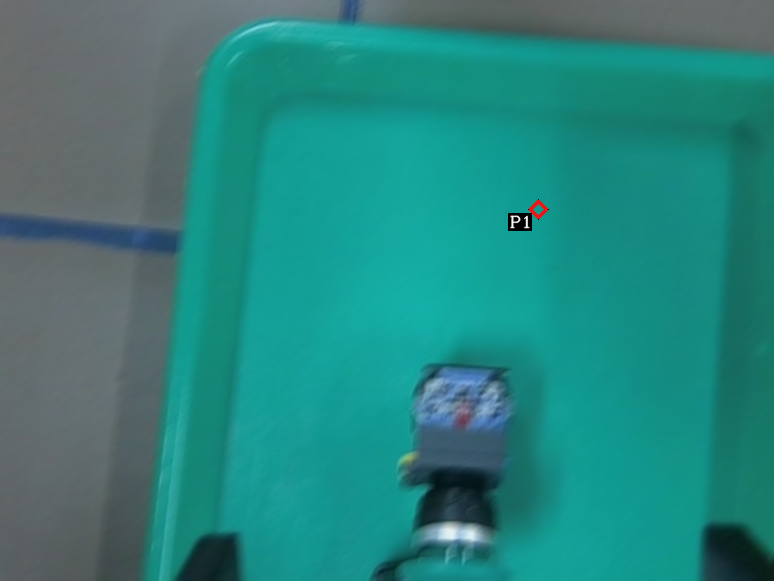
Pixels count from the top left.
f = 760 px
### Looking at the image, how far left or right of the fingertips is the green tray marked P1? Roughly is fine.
Right 4 cm

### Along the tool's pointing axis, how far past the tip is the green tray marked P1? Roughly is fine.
17 cm

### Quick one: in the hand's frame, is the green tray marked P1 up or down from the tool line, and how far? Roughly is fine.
Up 7 cm

